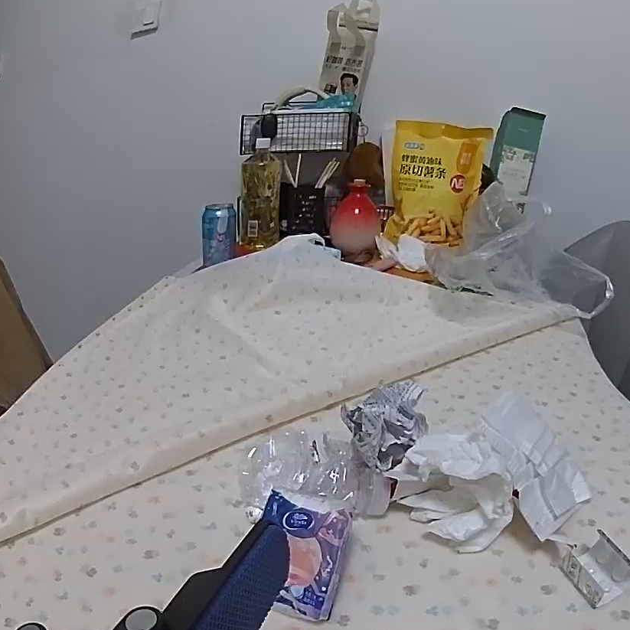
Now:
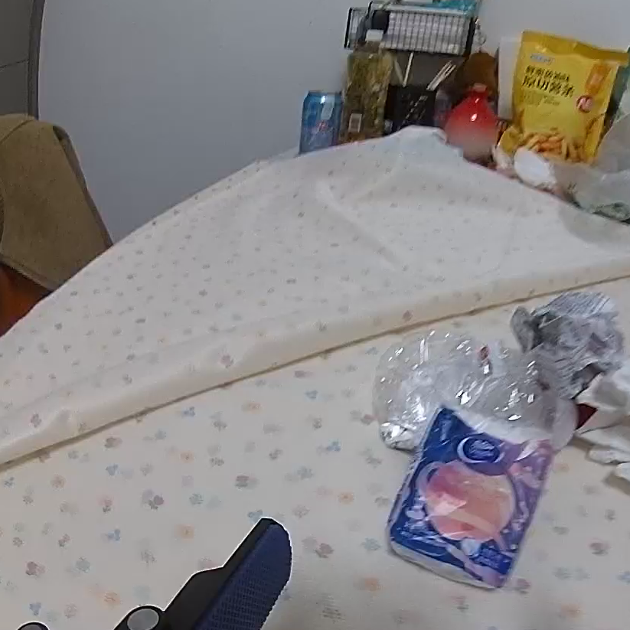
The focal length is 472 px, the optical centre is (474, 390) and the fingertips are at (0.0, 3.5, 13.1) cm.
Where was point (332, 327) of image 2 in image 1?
[210, 434]
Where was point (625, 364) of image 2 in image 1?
[418, 441]
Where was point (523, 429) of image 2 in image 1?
[331, 502]
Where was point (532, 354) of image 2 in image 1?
[351, 441]
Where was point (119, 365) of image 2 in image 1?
[59, 472]
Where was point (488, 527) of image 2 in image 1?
[306, 575]
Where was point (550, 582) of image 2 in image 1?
[366, 616]
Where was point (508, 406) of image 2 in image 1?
[328, 485]
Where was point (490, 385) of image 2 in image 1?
[318, 470]
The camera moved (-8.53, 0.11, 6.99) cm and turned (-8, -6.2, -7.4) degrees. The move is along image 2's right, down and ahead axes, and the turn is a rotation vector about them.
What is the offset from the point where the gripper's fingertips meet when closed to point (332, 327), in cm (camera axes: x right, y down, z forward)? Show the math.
Match in image 1: (210, 434)
Lens distortion: too large to triangulate
Depth ≈ 29.1 cm
Right of the camera ≈ -9.1 cm
Down from the camera ≈ -4.0 cm
Offset = (right, down, depth) − fingertips = (-9.1, -4.0, 29.1) − (0.0, 3.5, 13.1) = (-9.1, -7.5, 16.0) cm
Between the fingers? no
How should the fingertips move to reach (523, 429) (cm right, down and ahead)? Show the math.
Match in image 1: (331, 502)
Lens distortion: too large to triangulate
Depth ≈ 21.5 cm
Right of the camera = (x − centre x) × depth / focal length = (523 − 474) × 21.5 / 472 = 2.2 cm
Down from the camera = (y − centre y) × depth / focal length = (429 − 390) × 21.5 / 472 = 1.8 cm
Offset = (right, down, depth) − fingertips = (2.2, 1.8, 21.5) − (0.0, 3.5, 13.1) = (2.2, -1.7, 8.4) cm
Between the fingers? no
